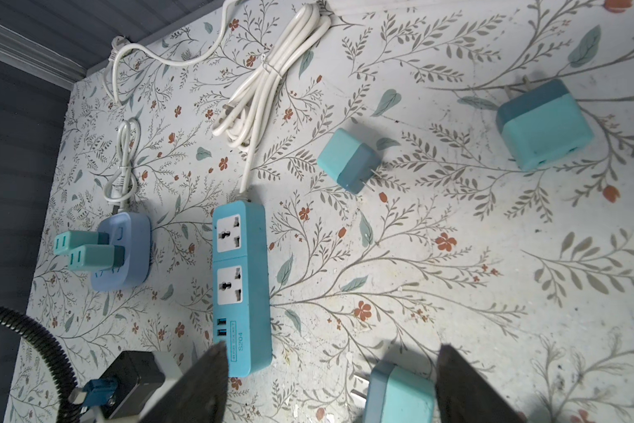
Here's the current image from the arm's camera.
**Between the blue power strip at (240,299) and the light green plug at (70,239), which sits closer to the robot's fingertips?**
the blue power strip

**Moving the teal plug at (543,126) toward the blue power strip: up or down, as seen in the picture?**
down

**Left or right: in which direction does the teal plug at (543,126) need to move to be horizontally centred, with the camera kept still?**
left

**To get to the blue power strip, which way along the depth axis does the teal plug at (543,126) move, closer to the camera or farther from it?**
farther

